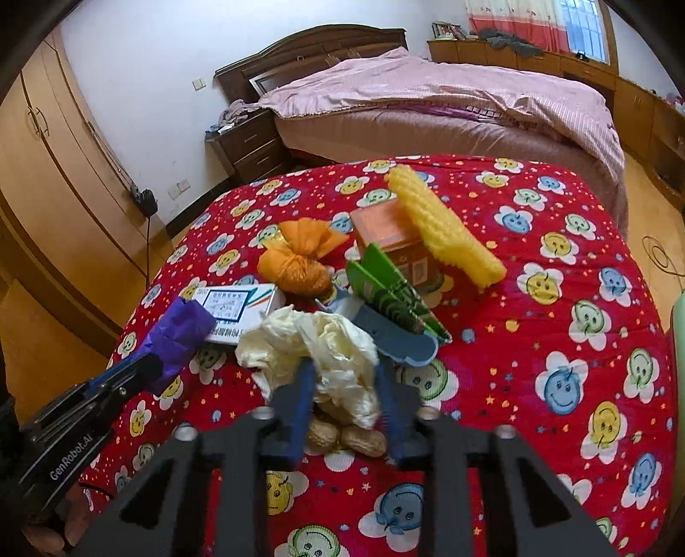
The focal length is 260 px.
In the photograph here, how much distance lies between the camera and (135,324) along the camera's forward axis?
0.25 meters

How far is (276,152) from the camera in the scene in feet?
5.22

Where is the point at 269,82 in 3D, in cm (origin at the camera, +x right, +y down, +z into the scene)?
(-56.0, -163.9, 144.8)

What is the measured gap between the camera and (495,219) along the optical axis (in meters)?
0.20

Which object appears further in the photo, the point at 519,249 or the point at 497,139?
the point at 497,139

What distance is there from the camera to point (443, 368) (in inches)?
5.39

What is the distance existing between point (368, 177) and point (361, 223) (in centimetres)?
15.6

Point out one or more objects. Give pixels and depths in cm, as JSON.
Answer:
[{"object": "crumpled tissue", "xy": [317, 343], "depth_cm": 10.9}]

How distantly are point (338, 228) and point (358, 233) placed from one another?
8.7 cm

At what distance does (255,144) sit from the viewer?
1474 millimetres

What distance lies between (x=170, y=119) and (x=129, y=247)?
49.08 inches

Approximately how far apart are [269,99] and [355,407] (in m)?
2.02

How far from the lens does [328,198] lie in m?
0.28

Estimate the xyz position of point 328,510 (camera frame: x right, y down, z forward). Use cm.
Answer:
(-0.8, 11.1, 10.4)

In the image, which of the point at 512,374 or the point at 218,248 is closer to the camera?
the point at 512,374

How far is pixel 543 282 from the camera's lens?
146 millimetres

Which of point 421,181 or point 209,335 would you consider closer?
point 421,181

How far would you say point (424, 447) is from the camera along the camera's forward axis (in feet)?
0.21
